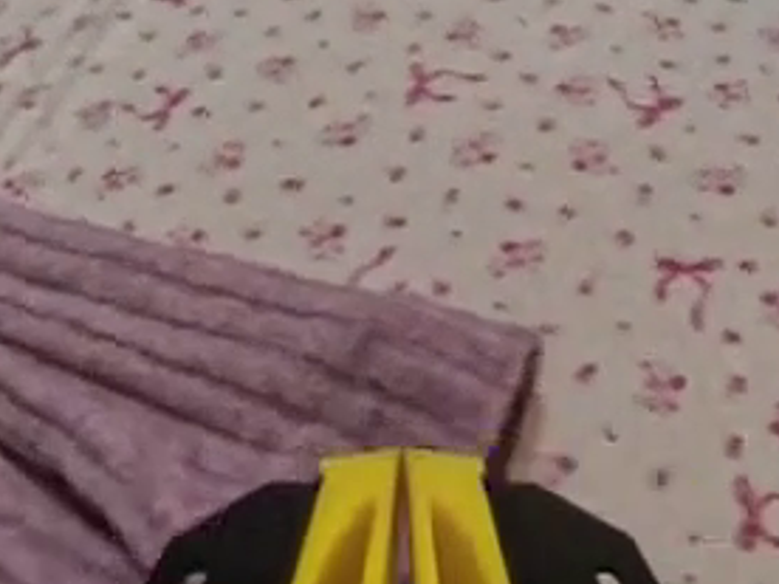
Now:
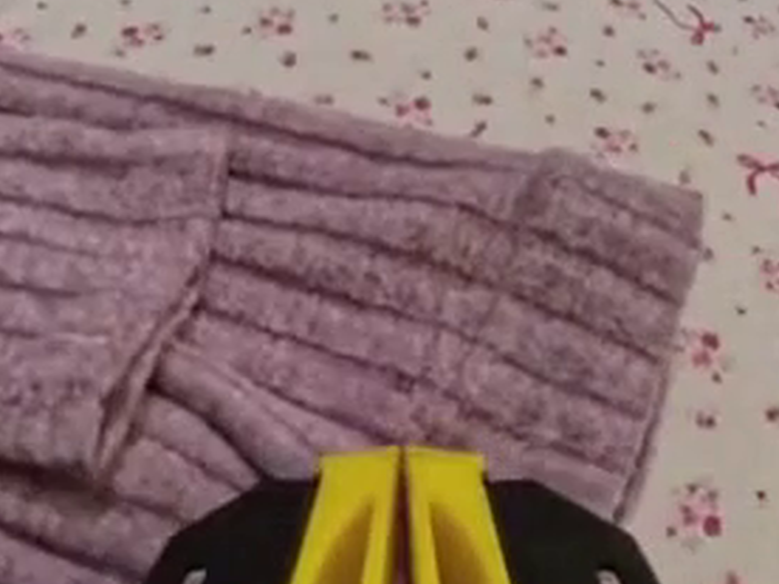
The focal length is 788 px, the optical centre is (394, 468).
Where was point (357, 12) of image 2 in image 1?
[300, 136]
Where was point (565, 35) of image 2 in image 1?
[498, 137]
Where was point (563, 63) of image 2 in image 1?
[487, 171]
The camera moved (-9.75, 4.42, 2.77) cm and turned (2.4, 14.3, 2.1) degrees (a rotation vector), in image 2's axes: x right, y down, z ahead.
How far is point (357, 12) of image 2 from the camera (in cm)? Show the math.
In image 1: (300, 136)
Lens distortion: too large to triangulate
Estimated depth: about 24.4 cm
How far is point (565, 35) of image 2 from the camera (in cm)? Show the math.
In image 1: (498, 137)
Lens distortion: too large to triangulate
Estimated depth: about 25.4 cm
